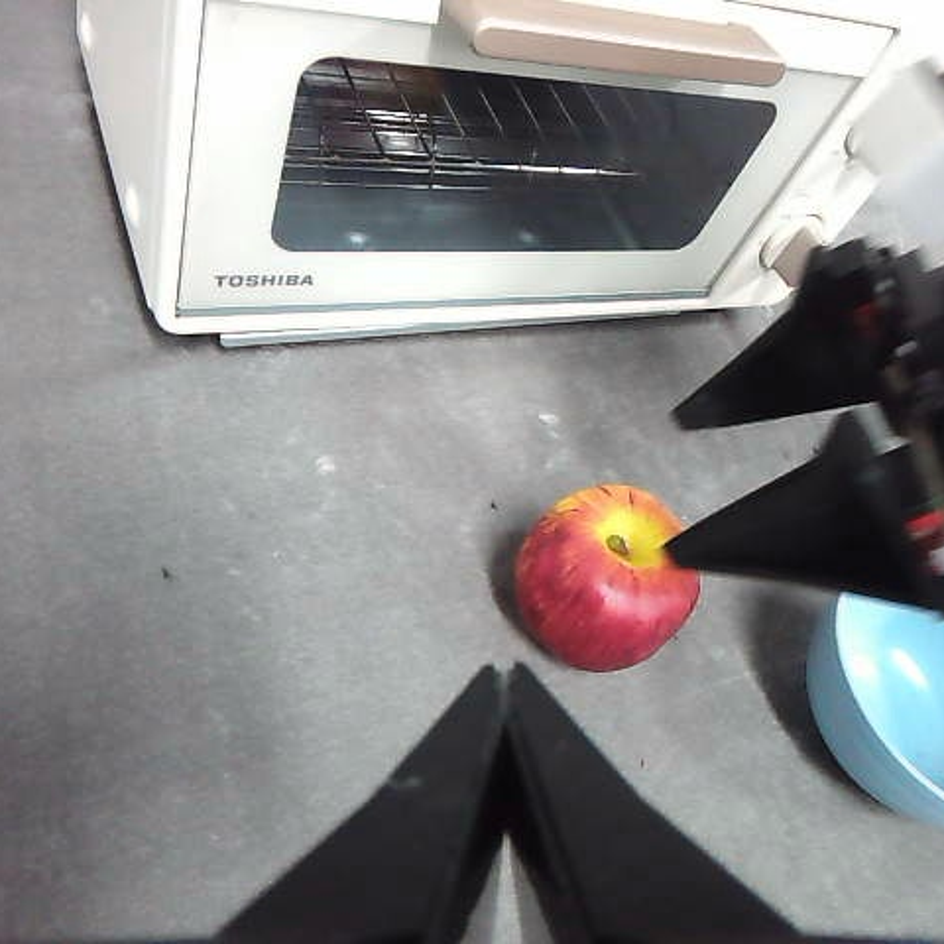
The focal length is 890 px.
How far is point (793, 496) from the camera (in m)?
0.298
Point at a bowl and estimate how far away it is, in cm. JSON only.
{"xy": [941, 708], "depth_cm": 42.3}
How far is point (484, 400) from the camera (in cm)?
45.7
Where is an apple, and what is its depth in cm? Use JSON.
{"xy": [606, 579], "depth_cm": 33.7}
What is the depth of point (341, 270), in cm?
38.7
